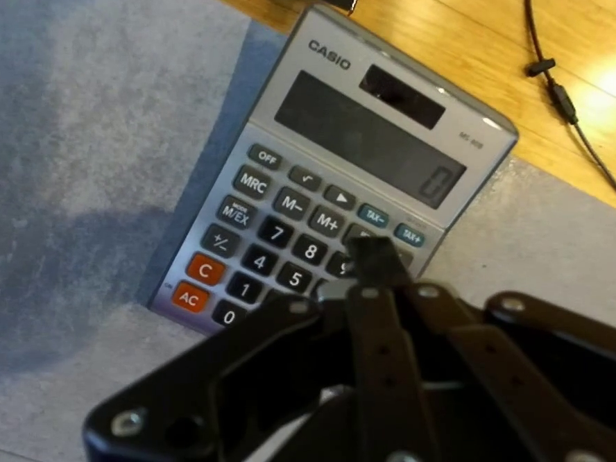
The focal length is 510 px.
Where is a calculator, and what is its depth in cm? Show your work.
Position in the image: (333, 184)
Edges: (229, 151), (427, 266)
Size in the image = sqrt((427 - 229)**2 + (266 - 151)**2) = 229 px
Physical size ~ 10.3 cm
Depth = focal length * physical size / size in the image = 510 * 10.3 / 229 = 22.9 cm
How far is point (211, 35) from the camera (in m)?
0.21
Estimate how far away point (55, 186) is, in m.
0.22
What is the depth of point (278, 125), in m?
0.21
